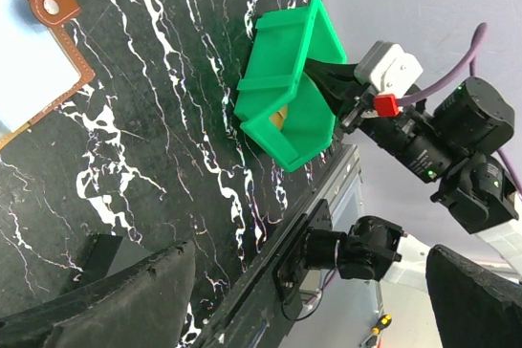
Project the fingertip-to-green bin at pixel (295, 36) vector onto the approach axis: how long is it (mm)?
369mm ahead.
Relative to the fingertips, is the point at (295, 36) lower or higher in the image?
The point at (295, 36) is higher in the image.
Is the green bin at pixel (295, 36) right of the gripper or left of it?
Easy: left.
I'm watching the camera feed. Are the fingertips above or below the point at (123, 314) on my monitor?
The fingertips appear above the point at (123, 314) in the picture.
